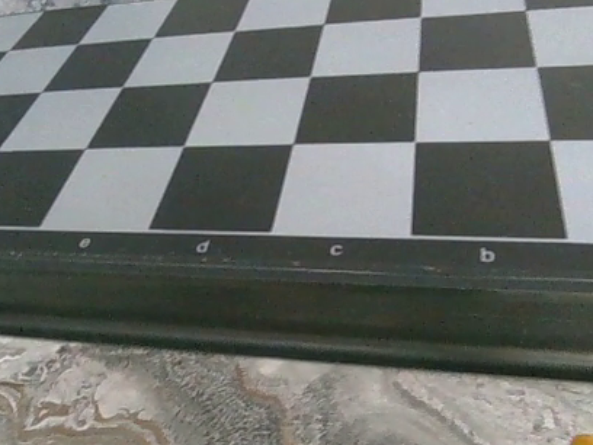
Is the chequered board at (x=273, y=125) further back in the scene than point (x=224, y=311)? Yes.
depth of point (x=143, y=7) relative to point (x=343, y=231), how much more 12.5 centimetres.
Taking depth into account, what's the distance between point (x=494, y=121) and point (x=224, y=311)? 10.5 centimetres.
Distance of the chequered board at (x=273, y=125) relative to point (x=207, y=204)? 4.2 centimetres.
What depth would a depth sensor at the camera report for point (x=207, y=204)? 18.0 centimetres.
